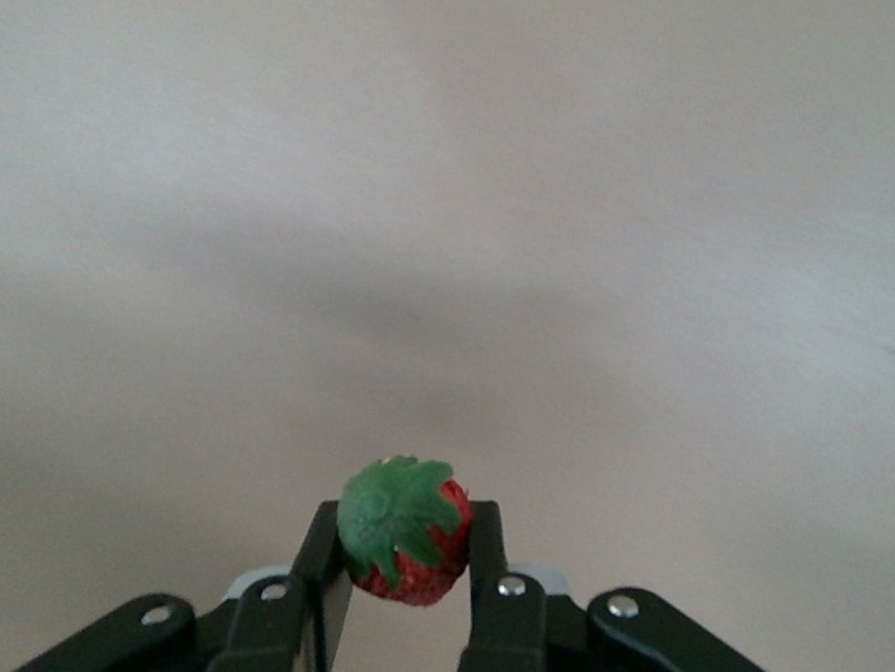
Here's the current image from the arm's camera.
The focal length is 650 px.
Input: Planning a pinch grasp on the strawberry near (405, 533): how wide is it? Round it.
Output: roughly 3 cm
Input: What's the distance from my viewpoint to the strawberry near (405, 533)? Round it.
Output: roughly 14 cm
